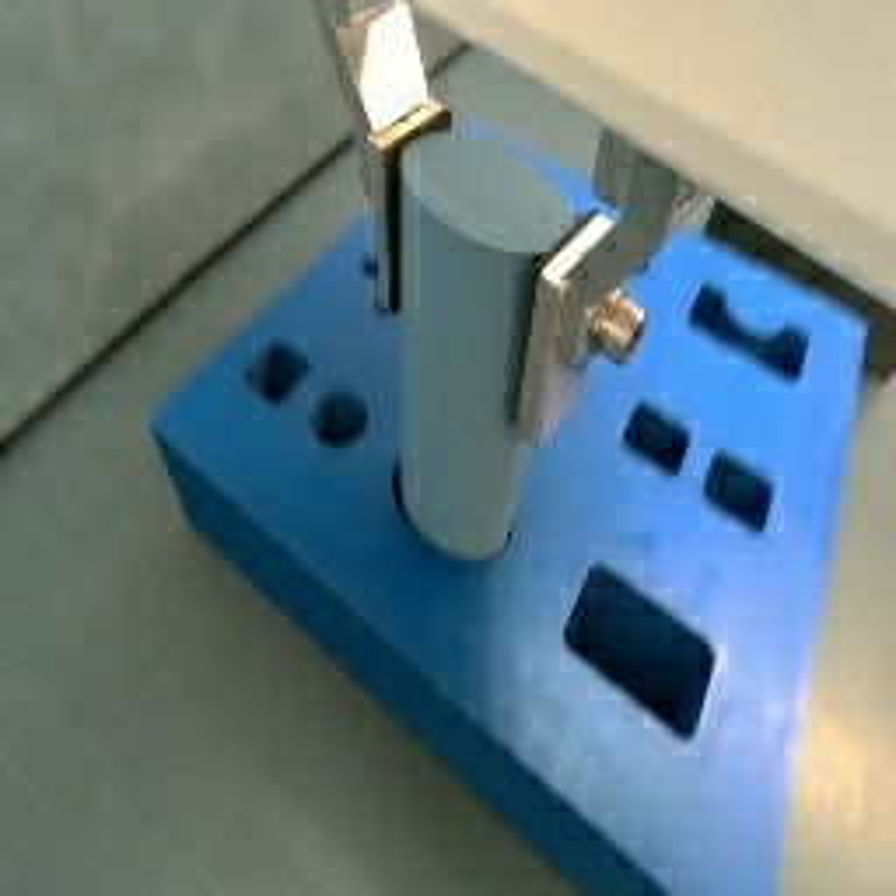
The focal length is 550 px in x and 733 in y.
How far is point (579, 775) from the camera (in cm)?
15.5
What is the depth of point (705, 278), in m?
0.273
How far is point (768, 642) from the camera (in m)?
0.178
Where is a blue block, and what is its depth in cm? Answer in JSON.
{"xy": [582, 715], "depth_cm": 16.3}
